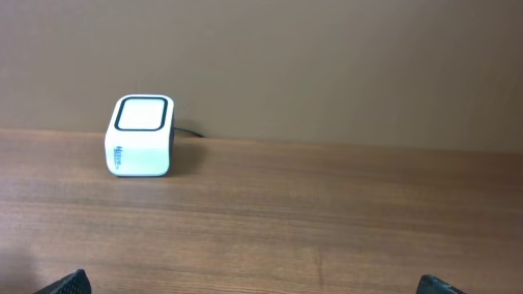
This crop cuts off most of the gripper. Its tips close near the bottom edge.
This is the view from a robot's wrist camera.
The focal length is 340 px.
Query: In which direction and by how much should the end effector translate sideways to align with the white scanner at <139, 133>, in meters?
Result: 0.165 m left.
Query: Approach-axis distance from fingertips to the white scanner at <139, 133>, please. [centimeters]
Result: About 38.4 cm.
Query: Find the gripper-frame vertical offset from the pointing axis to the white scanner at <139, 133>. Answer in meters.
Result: 0.083 m down.
